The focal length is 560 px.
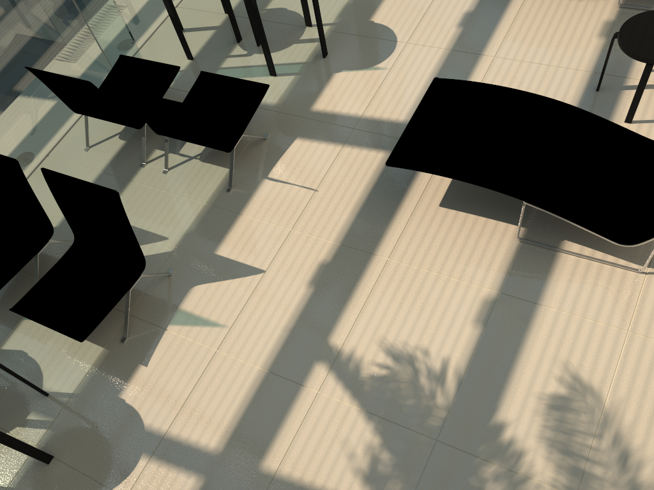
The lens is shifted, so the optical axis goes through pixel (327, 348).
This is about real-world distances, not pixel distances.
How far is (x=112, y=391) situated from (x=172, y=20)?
359 cm

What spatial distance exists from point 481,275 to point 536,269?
367mm

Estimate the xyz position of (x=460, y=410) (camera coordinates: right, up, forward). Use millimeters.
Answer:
(824, -384, 3444)

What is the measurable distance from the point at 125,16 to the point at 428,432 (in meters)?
5.04

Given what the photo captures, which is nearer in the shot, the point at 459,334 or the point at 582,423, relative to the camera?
the point at 582,423

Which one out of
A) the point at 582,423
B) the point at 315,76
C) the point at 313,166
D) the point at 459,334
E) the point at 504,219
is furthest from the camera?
the point at 315,76

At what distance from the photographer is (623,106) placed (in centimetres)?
433

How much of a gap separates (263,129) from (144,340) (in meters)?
2.18

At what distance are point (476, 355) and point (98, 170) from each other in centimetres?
373

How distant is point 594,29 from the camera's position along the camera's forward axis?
15.7 feet

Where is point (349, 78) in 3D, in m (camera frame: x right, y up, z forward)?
(0.20, 2.44, 5.02)

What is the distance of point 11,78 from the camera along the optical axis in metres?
4.69

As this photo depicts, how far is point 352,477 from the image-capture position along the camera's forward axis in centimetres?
337

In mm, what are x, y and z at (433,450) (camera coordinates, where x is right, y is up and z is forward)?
(646, -614, 3361)

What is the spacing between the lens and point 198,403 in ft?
12.4

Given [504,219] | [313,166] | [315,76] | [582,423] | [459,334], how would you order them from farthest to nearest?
[315,76] > [313,166] > [504,219] > [459,334] > [582,423]

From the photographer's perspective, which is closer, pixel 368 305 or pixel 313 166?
pixel 368 305

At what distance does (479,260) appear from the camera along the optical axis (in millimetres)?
3913

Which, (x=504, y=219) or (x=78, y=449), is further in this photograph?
(x=504, y=219)

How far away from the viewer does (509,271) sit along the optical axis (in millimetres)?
3834

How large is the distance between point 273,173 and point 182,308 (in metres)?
1.40

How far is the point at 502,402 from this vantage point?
342 centimetres

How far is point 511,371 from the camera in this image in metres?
3.50
